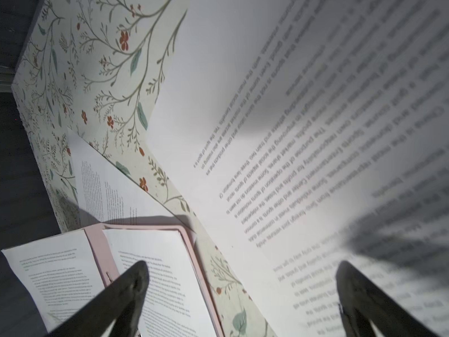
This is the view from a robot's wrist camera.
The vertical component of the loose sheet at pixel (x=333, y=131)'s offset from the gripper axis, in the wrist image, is 5.9 cm up.
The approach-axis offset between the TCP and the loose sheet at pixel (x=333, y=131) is 2.9 cm.
